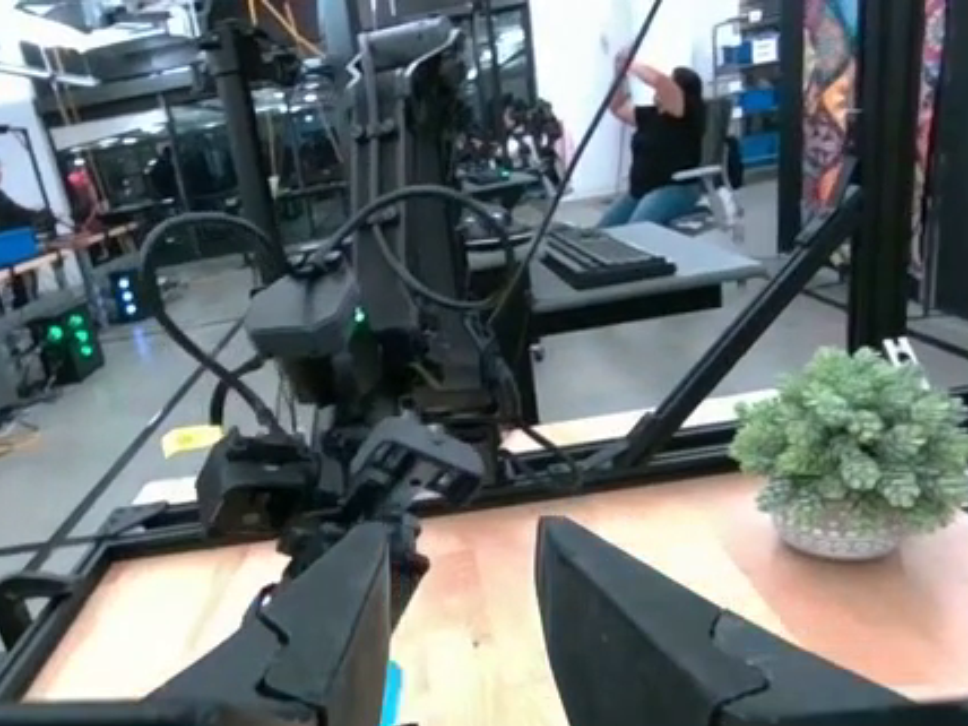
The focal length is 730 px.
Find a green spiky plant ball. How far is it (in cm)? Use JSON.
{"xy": [858, 442], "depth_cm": 46.5}
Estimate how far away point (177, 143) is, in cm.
488.7
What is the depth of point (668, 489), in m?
0.659
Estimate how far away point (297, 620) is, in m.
0.072
